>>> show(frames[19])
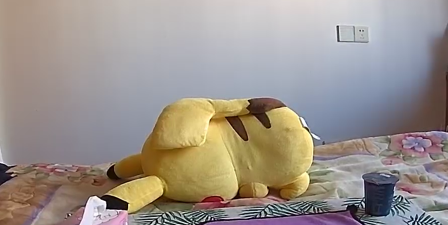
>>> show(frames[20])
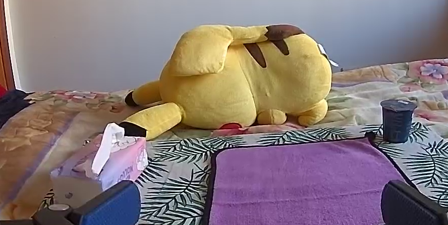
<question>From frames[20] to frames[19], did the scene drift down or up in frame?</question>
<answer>down</answer>
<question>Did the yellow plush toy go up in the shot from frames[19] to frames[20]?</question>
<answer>yes</answer>
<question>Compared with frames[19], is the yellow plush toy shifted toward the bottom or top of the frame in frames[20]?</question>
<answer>top</answer>
